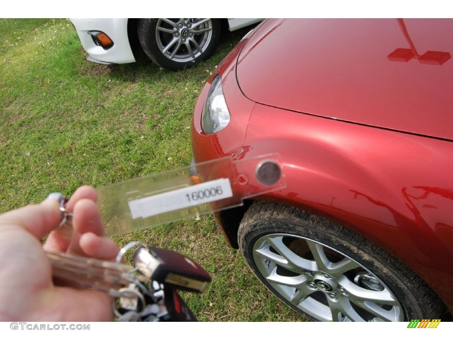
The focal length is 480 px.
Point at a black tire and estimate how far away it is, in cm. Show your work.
Position in the image: (327, 270)
Opposite edges: (240, 229), (441, 316)
Size in the image = sqrt((441 - 240)^2 + (316 - 229)^2) = 219 px
True size: about 59.0 cm
Depth = focal length * true size / size in the image = 480 * 59.0 / 219 = 129.3 cm
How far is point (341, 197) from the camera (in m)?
1.12
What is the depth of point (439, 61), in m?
1.20
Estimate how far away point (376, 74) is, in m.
1.25
